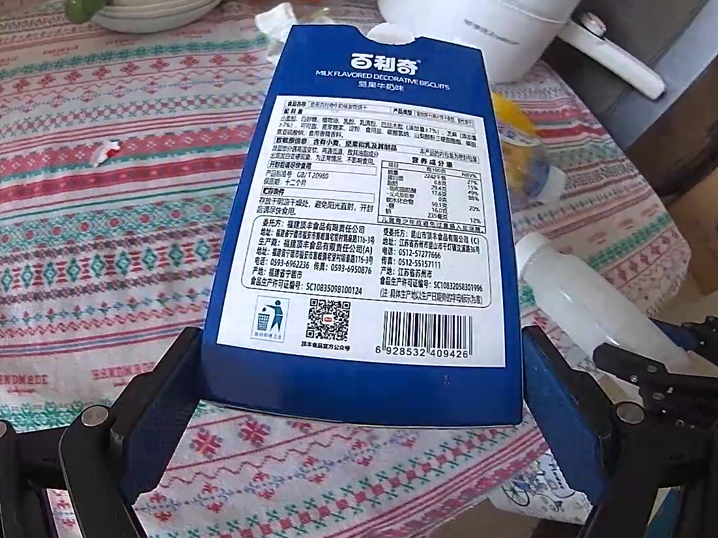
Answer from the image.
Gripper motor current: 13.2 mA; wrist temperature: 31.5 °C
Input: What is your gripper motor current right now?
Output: 13.2 mA
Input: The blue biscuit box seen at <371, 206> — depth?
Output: 11.4 cm.
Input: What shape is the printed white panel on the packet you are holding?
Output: The white panel is roughly rectangular.
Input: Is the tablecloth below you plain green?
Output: No, it's white with colourful patterned bands.
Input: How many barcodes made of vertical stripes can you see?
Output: There is one striped barcode.
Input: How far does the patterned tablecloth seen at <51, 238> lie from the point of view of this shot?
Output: 21.0 cm.
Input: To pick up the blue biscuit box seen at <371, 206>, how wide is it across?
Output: 8.1 cm.
